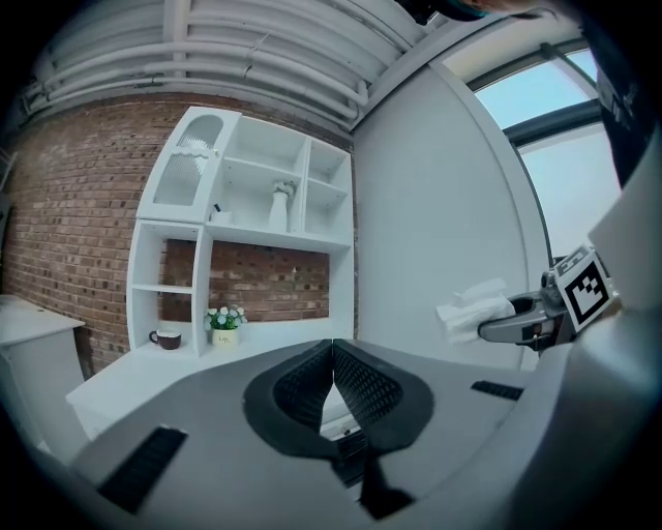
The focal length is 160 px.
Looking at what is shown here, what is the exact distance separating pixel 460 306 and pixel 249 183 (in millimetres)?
963

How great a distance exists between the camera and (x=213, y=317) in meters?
0.555

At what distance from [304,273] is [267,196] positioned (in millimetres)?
536

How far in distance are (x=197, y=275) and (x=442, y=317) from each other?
69.5cm

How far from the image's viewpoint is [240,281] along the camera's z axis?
798mm

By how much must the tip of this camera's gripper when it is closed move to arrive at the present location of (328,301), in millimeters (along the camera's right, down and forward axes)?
(-25, 208, 967)

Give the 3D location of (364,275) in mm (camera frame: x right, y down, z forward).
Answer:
(262, 87, 1188)

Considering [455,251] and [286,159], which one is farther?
[286,159]

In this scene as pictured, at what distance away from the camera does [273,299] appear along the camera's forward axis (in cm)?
88.4

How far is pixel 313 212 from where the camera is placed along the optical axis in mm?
1002

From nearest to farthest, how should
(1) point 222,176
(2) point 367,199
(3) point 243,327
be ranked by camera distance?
(1) point 222,176, (3) point 243,327, (2) point 367,199

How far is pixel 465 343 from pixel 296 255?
93.3 centimetres

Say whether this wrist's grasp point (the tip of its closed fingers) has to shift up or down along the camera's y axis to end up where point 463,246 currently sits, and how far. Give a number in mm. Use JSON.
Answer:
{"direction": "up", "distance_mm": 137}

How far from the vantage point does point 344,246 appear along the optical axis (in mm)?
834

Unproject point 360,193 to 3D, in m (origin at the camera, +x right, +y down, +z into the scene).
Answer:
(0.259, -0.626, 1.281)

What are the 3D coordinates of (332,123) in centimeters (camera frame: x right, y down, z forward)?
(1.7, -137.1, 121.3)

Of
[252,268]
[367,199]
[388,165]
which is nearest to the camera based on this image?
[252,268]

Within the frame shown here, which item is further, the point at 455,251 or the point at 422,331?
the point at 422,331

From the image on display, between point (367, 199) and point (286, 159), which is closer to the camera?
point (286, 159)

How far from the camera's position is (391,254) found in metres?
0.984

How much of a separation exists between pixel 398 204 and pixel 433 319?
2.397 feet

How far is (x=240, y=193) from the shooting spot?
77.0 cm

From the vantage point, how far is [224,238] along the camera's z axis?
67.4 centimetres

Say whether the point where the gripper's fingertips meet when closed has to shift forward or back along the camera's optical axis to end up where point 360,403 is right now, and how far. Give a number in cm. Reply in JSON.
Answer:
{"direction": "back", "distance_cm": 4.0}

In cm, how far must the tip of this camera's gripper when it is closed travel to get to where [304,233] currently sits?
62.8

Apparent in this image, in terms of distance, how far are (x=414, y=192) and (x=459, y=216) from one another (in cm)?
33.2

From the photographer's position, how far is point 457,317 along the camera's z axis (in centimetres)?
18.3
